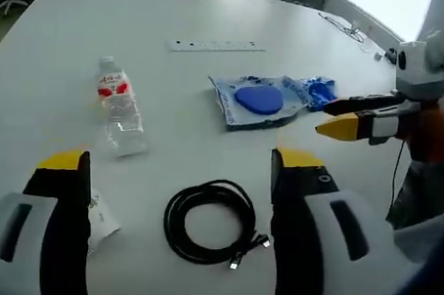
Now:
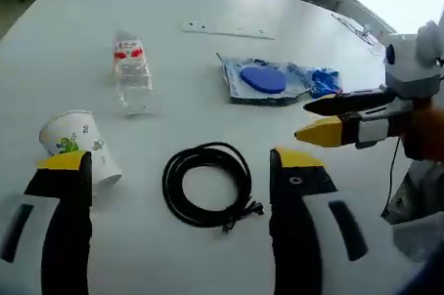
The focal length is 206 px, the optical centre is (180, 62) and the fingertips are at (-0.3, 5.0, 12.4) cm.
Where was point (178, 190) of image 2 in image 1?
[181, 230]
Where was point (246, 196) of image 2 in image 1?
[251, 231]
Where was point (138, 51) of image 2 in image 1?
[123, 86]
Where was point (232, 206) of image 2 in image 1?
[237, 242]
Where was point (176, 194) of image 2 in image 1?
[179, 234]
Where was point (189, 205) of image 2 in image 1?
[192, 245]
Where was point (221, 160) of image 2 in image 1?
[224, 197]
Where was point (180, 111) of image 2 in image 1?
[175, 147]
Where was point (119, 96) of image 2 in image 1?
[108, 136]
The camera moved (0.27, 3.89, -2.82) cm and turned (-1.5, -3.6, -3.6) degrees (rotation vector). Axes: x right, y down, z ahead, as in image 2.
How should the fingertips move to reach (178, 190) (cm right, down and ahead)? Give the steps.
Match in image 1: (181, 230)
Lens distortion: too large to triangulate
Depth by eye ~ 20.3 cm
Right of the camera ~ -0.3 cm
Down from the camera ~ 14.8 cm
From the fingertips = (right, down, depth) - fingertips = (-0.3, 14.8, 20.3) - (-0.3, 5.0, 12.4) = (0.0, 9.8, 7.9) cm
Between the fingers? no
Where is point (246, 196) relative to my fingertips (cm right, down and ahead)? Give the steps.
Match in image 1: (251, 231)
Lens distortion: too large to triangulate
Depth by eye ~ 19.8 cm
Right of the camera ~ 7.9 cm
Down from the camera ~ 16.1 cm
From the fingertips = (right, down, depth) - fingertips = (7.9, 16.1, 19.8) - (-0.3, 5.0, 12.4) = (8.2, 11.1, 7.4) cm
Between the fingers? no
